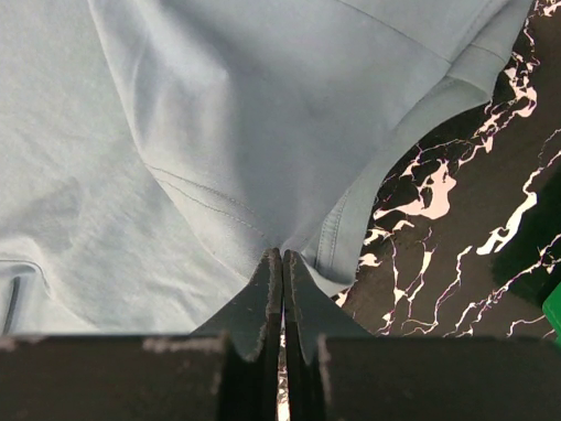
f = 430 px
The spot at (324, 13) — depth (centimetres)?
Approx. 23.7 centimetres
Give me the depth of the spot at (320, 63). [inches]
Approx. 9.6 inches
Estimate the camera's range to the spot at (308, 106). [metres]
Approx. 0.251 metres
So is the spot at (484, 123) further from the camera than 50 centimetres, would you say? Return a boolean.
False
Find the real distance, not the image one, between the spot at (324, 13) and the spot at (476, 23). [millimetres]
Approx. 82 millimetres
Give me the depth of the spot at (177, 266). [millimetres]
Approx. 320 millimetres
